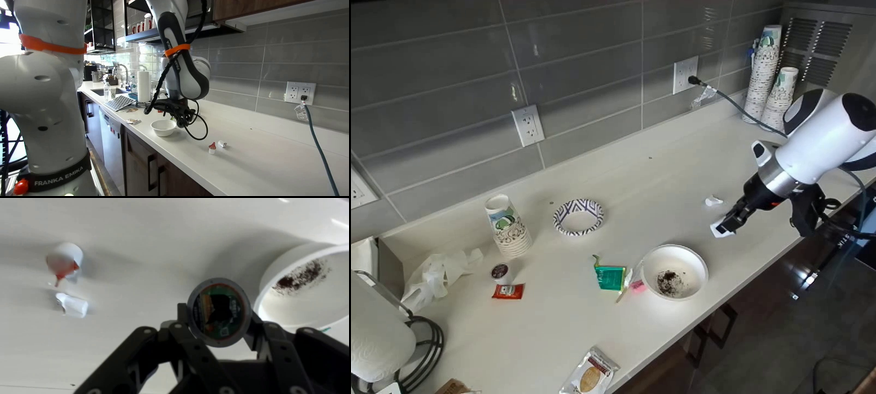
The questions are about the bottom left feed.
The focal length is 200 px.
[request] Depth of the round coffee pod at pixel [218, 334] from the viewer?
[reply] 14.5 cm, roughly.
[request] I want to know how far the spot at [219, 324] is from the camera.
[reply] I'd estimate 14.6 cm.
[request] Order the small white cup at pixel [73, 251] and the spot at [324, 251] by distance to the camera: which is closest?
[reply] The spot at [324, 251] sits closer.
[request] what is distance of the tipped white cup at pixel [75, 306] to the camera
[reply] Approximately 28.5 cm.
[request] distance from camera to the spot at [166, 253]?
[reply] It's 25.0 cm away.
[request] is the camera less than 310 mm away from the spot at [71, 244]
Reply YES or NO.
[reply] YES
